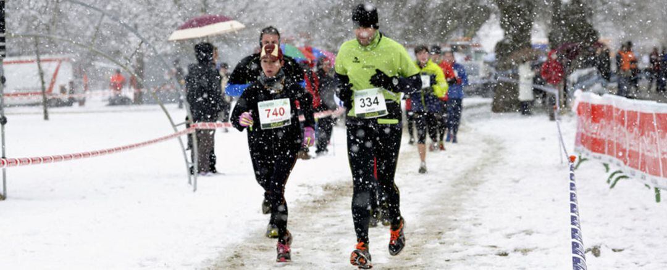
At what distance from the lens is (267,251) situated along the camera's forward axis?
1370 cm

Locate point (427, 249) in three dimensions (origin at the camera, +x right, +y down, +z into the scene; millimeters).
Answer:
(756, 931, 13648)

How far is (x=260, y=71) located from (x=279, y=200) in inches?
46.7

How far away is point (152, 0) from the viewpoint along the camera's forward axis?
69.2 m

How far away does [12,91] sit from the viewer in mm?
74687

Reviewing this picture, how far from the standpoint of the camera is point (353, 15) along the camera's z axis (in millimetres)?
12414

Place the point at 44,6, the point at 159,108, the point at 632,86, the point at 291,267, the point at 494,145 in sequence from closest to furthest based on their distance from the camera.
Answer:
the point at 291,267 → the point at 494,145 → the point at 44,6 → the point at 632,86 → the point at 159,108

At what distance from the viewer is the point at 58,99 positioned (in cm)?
7769

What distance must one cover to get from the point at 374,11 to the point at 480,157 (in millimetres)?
16924

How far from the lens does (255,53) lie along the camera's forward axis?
1373 centimetres

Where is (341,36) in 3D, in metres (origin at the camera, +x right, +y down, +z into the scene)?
(0.32, -3.79, 64.62)

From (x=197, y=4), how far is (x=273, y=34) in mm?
58075

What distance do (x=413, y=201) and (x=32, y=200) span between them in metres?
4.32

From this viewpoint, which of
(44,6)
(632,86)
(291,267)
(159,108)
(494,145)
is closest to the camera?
(291,267)

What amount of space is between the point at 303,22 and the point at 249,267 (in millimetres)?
64731

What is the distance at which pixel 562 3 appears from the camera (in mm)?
50500

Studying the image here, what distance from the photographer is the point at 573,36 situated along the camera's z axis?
56.0 meters

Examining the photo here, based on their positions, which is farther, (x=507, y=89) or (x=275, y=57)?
(x=507, y=89)

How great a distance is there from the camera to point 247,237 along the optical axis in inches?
591

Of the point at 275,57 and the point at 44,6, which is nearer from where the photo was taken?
the point at 275,57

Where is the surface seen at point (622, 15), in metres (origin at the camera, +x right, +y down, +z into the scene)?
(9.56, -3.97, 55.81)

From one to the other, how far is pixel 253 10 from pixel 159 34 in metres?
5.01

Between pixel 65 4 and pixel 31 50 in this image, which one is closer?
pixel 65 4
